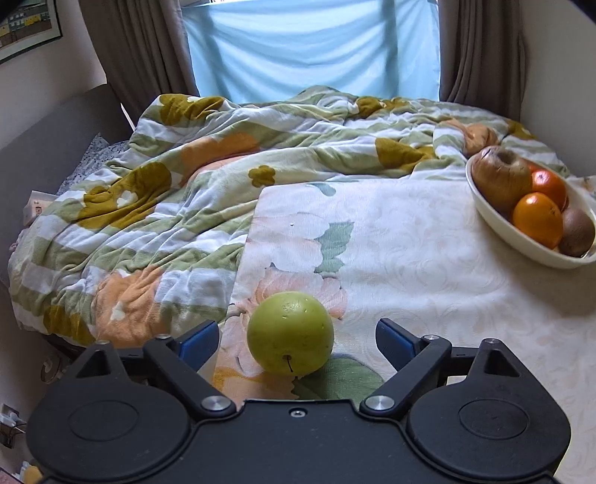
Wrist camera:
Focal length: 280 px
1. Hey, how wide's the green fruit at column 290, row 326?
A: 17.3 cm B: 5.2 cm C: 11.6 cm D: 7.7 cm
B
